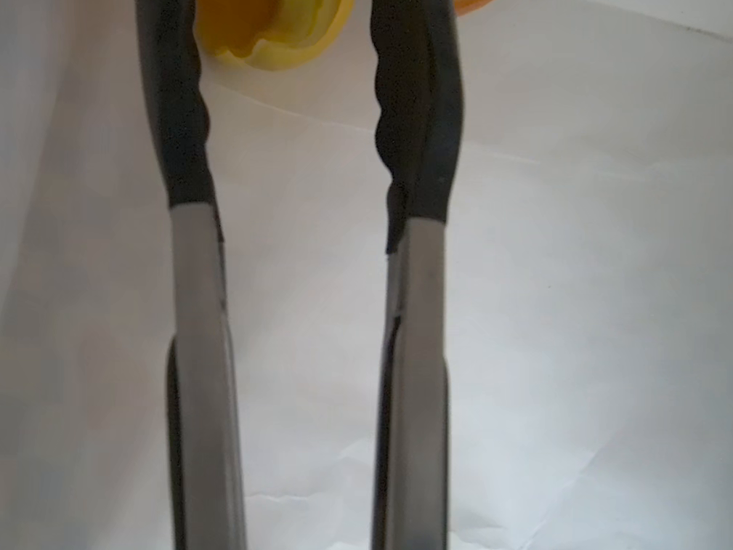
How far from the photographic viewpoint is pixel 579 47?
0.802 ft

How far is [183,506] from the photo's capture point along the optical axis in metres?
0.066

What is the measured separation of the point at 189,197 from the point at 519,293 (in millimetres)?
187

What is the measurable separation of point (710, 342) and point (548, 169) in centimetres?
11.4

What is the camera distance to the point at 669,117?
25.5 centimetres

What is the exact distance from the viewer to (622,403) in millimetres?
241

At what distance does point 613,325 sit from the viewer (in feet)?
0.801

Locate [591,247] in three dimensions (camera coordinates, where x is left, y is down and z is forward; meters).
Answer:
(-0.102, -0.010, 0.244)

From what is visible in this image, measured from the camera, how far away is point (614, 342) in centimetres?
24.4

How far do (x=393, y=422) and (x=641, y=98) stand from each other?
9.27 inches

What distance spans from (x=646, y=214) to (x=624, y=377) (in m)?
0.072

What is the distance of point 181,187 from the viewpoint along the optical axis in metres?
0.074

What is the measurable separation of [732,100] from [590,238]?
0.305 feet

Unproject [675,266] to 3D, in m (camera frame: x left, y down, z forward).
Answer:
(-0.144, -0.002, 0.255)

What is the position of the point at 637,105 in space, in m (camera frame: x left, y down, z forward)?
(-0.122, -0.071, 0.251)

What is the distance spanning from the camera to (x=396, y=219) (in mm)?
88

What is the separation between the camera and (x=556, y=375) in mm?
234
